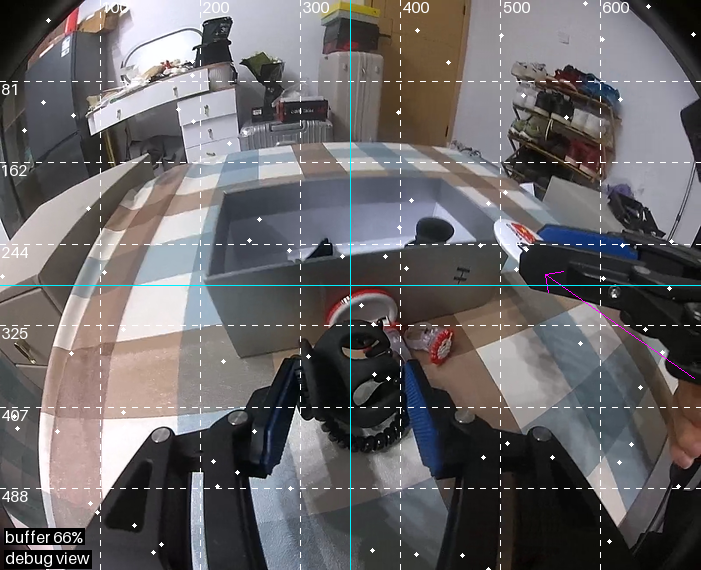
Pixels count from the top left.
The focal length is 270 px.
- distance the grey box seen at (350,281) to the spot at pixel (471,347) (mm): 99
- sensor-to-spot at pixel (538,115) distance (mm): 930
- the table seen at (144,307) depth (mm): 172
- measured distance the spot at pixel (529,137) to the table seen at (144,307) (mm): 1739
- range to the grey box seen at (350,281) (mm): 133
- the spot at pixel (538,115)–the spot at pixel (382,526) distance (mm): 1706
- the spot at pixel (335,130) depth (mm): 1340
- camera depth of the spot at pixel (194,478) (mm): 98
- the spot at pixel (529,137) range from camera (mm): 1067
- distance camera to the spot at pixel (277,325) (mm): 142
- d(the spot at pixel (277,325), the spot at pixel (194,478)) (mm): 97
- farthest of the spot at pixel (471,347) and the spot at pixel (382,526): spot at pixel (471,347)
